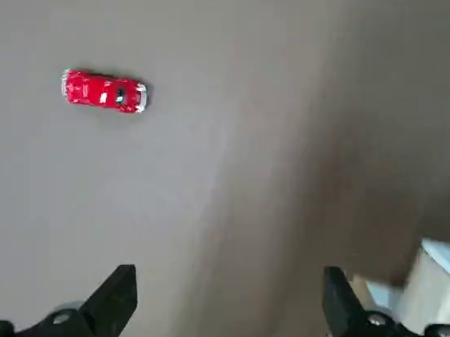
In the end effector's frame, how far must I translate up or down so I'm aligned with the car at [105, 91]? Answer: 11.5 centimeters up
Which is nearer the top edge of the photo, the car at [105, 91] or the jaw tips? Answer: the car at [105, 91]
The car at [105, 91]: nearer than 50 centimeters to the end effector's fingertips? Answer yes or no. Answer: yes
